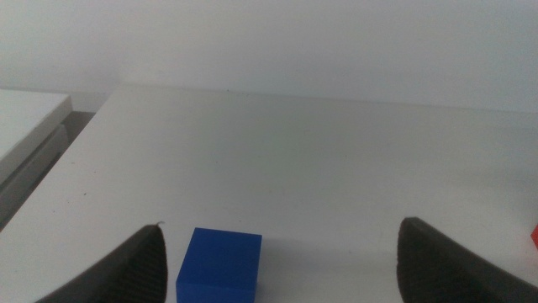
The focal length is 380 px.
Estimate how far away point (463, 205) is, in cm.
41.3
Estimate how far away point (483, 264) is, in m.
0.086
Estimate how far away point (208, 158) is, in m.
0.453
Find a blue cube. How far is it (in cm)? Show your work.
Location: (220, 265)
Endpoints: (181, 264), (257, 273)
Apparent span = √((257 − 181)² + (273 − 264)²) = 77 px
Actual span ≈ 5.1 cm
Depth = focal length × actual span ÷ apparent span = 380 × 5.1 ÷ 77 = 25.2 cm
